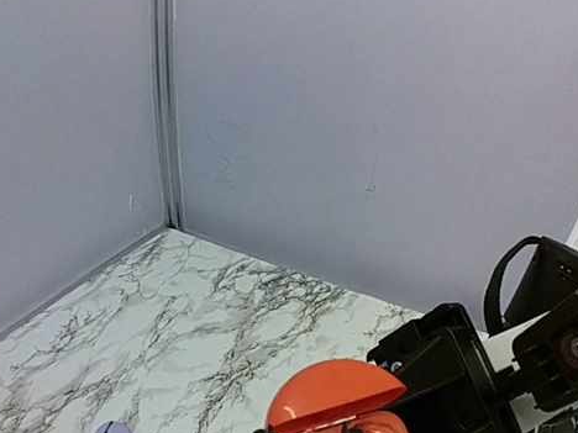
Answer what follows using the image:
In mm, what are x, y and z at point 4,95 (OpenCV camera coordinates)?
(-441, -190, 525)

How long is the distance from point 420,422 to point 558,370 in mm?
75

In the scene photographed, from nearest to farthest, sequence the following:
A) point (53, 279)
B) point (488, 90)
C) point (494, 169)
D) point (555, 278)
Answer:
point (555, 278) → point (488, 90) → point (494, 169) → point (53, 279)

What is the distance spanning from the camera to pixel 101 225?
0.773 meters

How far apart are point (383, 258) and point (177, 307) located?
1.228 feet

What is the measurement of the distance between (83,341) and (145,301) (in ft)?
0.434

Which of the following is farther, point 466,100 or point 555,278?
point 466,100

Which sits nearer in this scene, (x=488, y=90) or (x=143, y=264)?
(x=488, y=90)

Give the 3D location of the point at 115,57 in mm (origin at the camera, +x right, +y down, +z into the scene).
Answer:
(-325, -298, 698)

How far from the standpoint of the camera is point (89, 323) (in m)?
0.623

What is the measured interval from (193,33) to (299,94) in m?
0.257

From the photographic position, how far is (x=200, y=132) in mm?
834

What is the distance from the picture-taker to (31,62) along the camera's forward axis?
55.0 centimetres

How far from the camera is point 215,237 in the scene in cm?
93.2

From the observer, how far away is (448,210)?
648 mm

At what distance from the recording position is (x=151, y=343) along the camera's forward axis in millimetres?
595

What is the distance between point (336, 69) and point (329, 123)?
0.094m

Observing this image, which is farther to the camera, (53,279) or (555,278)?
(53,279)

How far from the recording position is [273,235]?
0.847 meters

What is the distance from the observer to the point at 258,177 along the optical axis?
807 millimetres

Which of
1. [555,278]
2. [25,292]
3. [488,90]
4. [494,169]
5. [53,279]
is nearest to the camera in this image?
[555,278]

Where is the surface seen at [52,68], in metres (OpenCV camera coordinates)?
(-0.393, -0.248, 0.589)

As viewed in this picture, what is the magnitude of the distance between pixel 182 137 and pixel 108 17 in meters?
0.304
